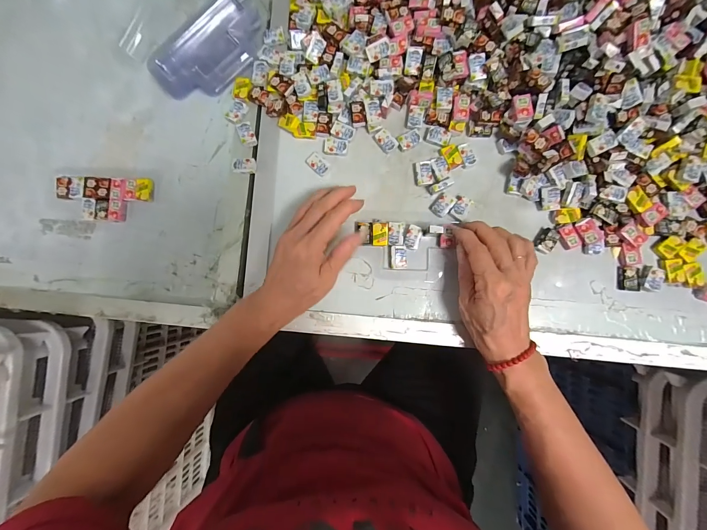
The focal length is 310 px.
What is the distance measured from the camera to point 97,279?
14.85 inches

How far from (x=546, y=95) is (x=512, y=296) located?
0.707 feet

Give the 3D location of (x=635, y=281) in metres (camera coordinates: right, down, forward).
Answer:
(0.300, 0.018, 0.331)

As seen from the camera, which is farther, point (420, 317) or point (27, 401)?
point (27, 401)

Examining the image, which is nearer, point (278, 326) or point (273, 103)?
point (278, 326)

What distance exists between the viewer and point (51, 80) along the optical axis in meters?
0.391

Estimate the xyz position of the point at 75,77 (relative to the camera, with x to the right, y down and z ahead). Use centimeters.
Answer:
(-35.0, -23.6, 39.2)

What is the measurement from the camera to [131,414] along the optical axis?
0.248 m

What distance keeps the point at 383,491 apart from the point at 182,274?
305 millimetres

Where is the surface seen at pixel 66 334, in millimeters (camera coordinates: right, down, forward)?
(-419, 102, 455)

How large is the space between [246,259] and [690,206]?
489 mm

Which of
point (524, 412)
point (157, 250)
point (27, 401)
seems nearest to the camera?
point (524, 412)

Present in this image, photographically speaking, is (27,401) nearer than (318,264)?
No

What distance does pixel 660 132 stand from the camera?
318mm

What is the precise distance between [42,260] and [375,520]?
467 millimetres

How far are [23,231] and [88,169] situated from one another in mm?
111

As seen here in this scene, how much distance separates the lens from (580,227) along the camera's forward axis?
33.2cm

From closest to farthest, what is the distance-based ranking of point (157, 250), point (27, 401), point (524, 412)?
point (524, 412) → point (157, 250) → point (27, 401)

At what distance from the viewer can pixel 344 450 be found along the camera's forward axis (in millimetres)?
293

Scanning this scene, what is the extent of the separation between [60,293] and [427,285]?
0.437 meters

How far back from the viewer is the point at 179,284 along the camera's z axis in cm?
36.7

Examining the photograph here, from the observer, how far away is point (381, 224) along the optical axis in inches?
13.60

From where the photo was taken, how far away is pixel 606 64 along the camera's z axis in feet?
1.011
